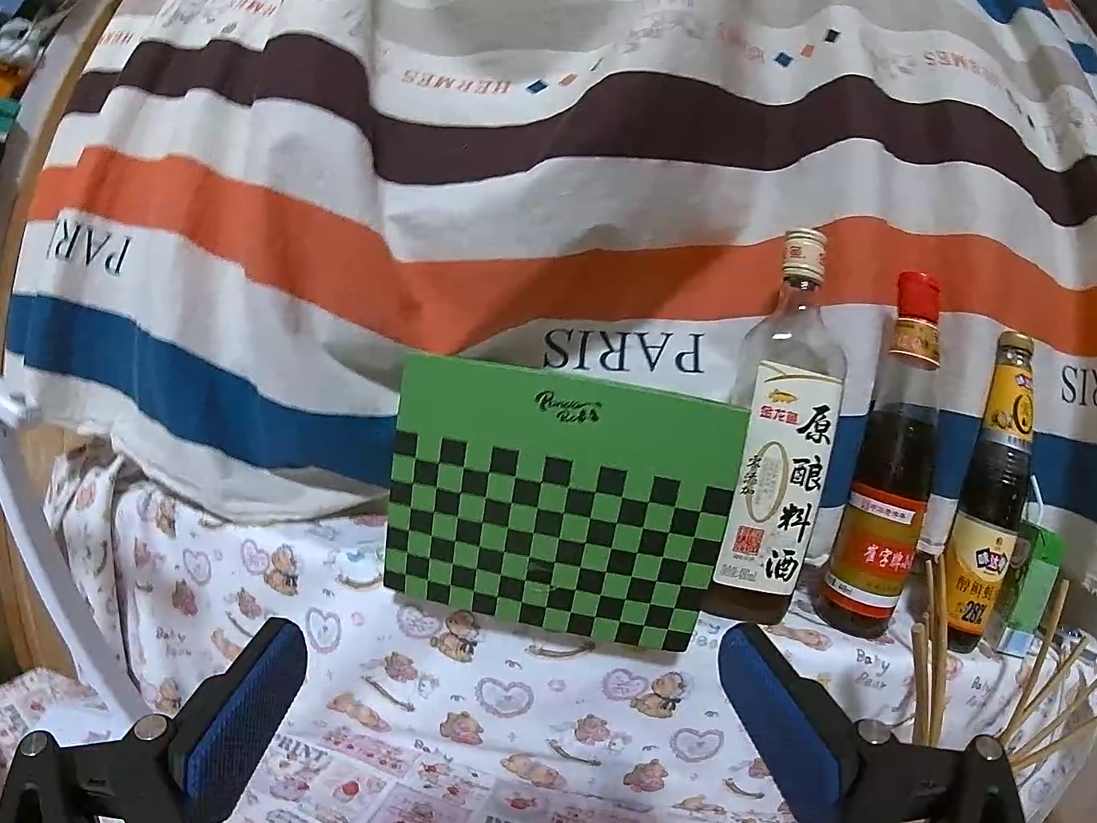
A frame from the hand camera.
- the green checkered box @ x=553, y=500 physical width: 17 cm
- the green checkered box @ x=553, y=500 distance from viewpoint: 24 cm
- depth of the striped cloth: 25 cm
